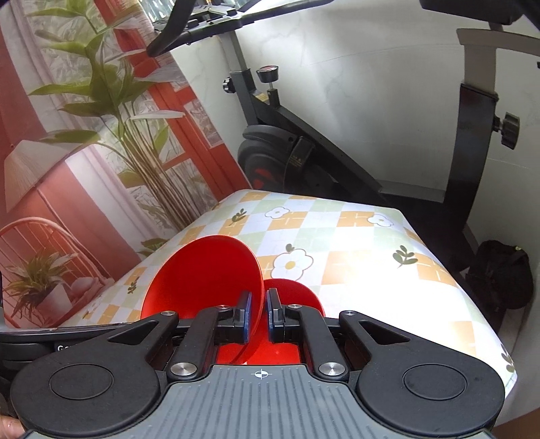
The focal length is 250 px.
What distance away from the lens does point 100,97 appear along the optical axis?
47.7cm

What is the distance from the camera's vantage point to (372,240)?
306 mm

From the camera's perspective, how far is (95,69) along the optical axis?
436 millimetres

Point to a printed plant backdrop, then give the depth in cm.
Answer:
[101,135], 51.7 cm

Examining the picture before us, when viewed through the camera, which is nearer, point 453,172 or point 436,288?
point 436,288

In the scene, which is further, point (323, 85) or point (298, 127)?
point (323, 85)

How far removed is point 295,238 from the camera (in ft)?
1.183

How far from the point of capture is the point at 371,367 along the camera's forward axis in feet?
0.178

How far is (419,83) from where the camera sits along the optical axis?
47.9 cm

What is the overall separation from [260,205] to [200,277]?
1.010ft

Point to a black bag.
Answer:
(500, 277)

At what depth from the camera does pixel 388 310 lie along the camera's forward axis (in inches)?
8.37

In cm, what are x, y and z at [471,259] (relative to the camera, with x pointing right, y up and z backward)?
(47.5, -5.3, -41.3)

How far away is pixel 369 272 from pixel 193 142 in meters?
0.563

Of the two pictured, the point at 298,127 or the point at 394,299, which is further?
the point at 298,127

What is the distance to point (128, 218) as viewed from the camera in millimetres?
626

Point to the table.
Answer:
(354, 243)

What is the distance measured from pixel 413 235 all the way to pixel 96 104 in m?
0.742

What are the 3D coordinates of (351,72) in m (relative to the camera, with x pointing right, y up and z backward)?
(0.279, 0.495, -0.613)

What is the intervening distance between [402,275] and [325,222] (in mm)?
159
